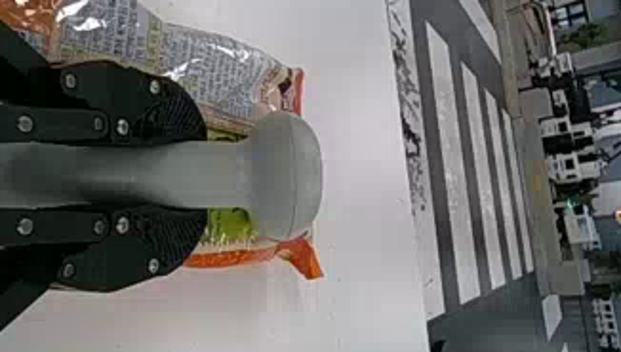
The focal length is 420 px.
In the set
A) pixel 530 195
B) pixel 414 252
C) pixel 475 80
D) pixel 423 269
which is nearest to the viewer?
pixel 414 252

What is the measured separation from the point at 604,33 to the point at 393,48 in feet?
43.994

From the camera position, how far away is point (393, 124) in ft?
1.894

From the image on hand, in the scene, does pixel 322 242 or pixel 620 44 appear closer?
pixel 322 242

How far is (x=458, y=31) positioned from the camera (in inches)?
164.46

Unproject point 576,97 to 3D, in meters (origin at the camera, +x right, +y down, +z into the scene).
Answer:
(5.718, -1.684, 8.520)

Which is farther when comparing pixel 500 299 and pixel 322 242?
pixel 500 299

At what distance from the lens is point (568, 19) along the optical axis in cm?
1277.0

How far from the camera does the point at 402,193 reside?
563mm

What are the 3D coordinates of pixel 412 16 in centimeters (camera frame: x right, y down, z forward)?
(77.5, -121.6, 308.3)

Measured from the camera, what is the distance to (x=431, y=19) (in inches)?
136.78

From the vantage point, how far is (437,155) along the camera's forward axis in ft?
9.856

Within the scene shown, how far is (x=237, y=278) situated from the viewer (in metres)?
0.308

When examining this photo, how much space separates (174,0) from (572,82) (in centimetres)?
949.4

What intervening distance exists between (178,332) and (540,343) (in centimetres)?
600.2

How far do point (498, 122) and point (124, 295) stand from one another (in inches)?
217.78

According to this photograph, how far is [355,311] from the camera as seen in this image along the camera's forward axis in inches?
16.72
